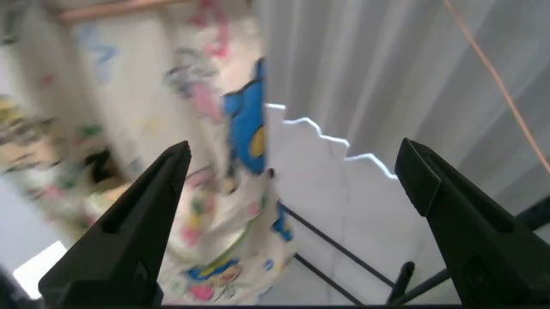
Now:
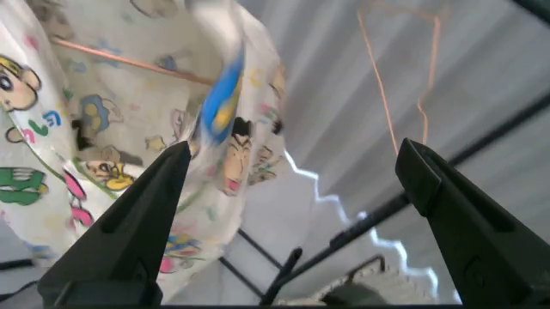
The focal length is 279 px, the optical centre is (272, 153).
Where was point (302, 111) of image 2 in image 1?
[388, 113]
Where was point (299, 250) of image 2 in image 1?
[411, 264]
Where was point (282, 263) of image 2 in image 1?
[393, 281]
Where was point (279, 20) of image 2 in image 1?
[348, 26]
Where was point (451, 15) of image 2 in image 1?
out of view
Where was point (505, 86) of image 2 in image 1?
out of view
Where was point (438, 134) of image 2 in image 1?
out of view
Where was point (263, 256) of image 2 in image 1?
[371, 274]
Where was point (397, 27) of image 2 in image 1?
out of view
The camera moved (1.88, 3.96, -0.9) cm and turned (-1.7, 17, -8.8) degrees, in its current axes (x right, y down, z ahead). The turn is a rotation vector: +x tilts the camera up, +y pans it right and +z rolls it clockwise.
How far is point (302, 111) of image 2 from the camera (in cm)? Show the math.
In image 1: (388, 113)
Lens distortion: small
With the camera's turn undone = (388, 113) rotated by (1.7, -17, 8.8) degrees = (305, 119)
Shift in y = 119 − 111 = 8 px, too small to triangulate
Depth ≈ 131.7 cm
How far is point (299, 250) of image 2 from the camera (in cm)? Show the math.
In image 1: (411, 264)
Lens distortion: small
With the camera's turn undone = (411, 264) rotated by (1.7, -17, 8.8) degrees = (302, 258)
Shift in y = 258 − 250 = 8 px, too small to triangulate
Depth ≈ 121.6 cm
